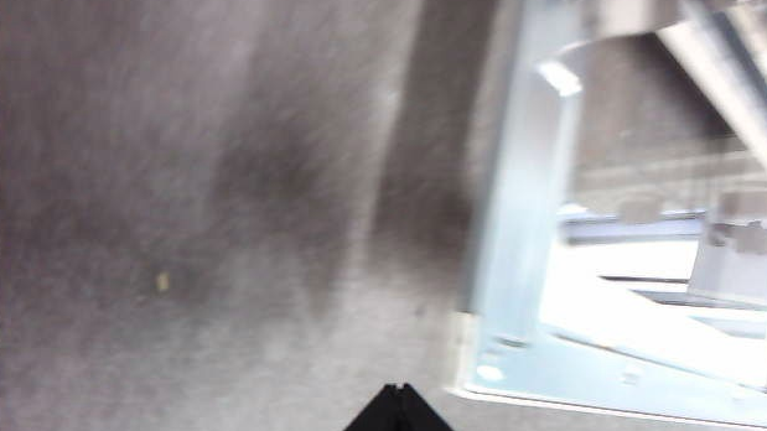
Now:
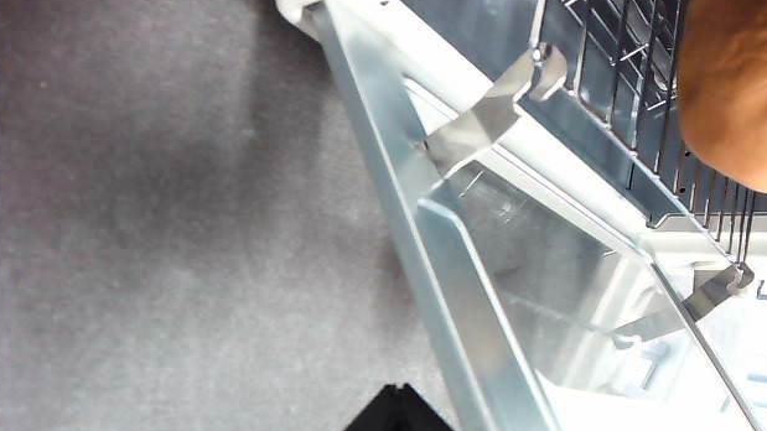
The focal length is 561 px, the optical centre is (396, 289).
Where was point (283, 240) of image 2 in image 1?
[490, 93]
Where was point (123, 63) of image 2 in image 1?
out of view
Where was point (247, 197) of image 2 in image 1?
[465, 36]
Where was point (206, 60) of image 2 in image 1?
out of view
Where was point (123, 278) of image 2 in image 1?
[357, 97]
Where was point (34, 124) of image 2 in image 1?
out of view
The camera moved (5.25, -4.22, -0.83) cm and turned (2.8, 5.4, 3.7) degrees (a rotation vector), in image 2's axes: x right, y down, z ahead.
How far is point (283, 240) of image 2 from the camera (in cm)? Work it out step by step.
Match in image 1: (490, 93)
Lens distortion: small
Without the rotation = (490, 93) rotated by (-2.8, -5.4, -3.7) degrees = (424, 121)
Shift in x = 424 − 283 = 141 px
Pixels from centre = 424 − 396 = 28 px
Depth = (focal length × move right − pixels from centre × move ahead) / shift = (561 × 5.25 − 28 × (-0.83)) / 141 = (2945.25 − (-23.24)) / 141 = 2968.49 / 141 = 21.1 cm
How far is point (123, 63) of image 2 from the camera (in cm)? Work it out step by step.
Match in image 1: out of view, so can't triangulate
Estimated depth ≈ 16.7 cm
